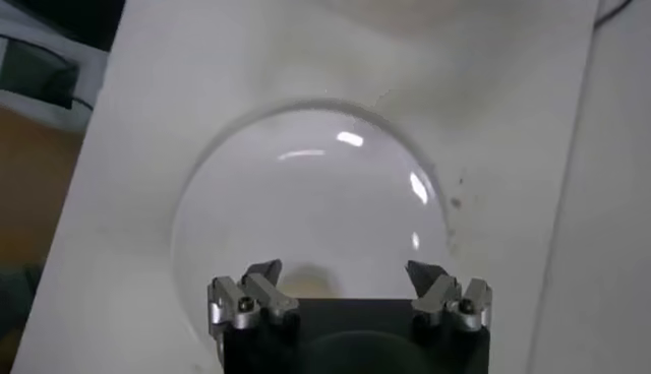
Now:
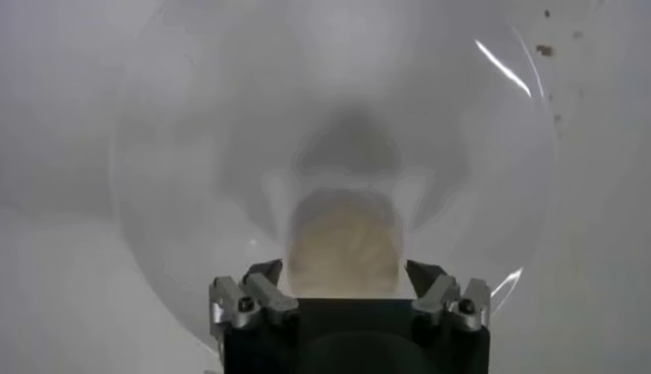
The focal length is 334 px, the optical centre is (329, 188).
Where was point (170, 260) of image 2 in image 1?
[191, 286]
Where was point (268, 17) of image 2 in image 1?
[290, 151]
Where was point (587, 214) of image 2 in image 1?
hidden
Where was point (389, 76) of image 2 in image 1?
[355, 200]
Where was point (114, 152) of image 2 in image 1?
[176, 213]
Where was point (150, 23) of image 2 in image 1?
[218, 137]
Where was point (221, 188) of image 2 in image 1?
[235, 247]
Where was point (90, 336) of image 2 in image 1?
[124, 325]
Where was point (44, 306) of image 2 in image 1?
[101, 299]
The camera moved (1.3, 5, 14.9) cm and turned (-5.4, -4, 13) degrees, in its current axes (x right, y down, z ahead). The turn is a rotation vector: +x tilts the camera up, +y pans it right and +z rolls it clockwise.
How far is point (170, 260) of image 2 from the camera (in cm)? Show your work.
Match in image 1: (191, 286)
Lens distortion: small
Corrected for the turn = (191, 286) rotated by (5.4, 4, -13) degrees = (241, 275)
Disparity in x = 241 - 170 = 71 px
Pixels from centre = 241 - 329 = -88 px
Depth = (focal length * move right - pixels from centre * move ahead) / disparity = (334 * 1.3 - (-88) * 14.9) / 71 = (434.2 - (-1311.2)) / 71 = 1745.4 / 71 = 24.6 cm
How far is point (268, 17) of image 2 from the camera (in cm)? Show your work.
Match in image 1: (290, 151)
Lens distortion: small
Corrected for the turn = (290, 151) rotated by (5.4, 4, -13) degrees = (302, 127)
Disparity in y = 127 - 17 = 110 px
Pixels from centre = 127 - 188 = -61 px
Depth = (focal length * move down - pixels from centre * move ahead) / disparity = (334 * 5 - (-61) * 14.9) / 110 = (1670 - (-908.9)) / 110 = 2578.9 / 110 = 23.4 cm
